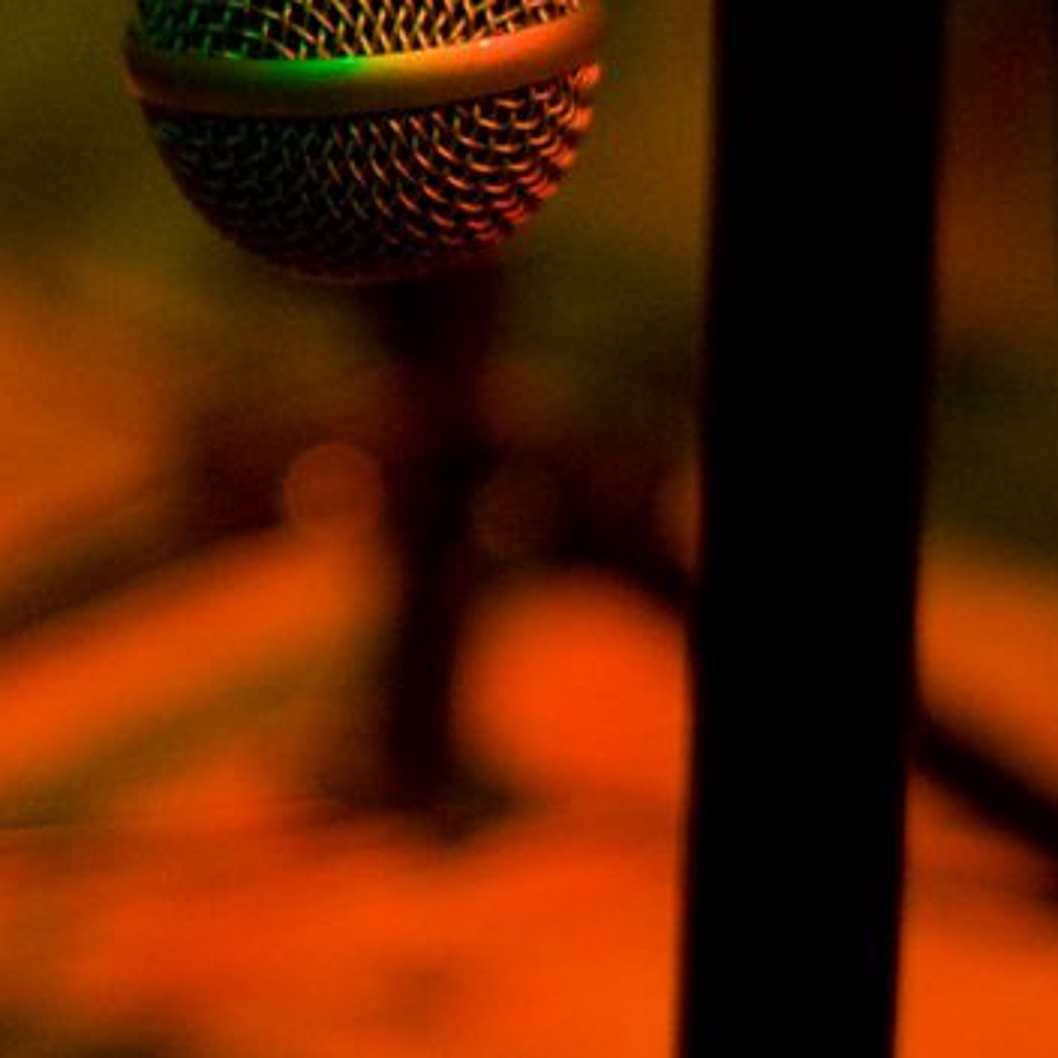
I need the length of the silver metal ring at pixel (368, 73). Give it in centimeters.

5.1 centimeters

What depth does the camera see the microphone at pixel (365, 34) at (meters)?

0.612 meters

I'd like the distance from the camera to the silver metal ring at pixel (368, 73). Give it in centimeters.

61.2 centimeters

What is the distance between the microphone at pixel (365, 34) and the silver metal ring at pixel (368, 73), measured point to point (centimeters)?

0.4 centimeters

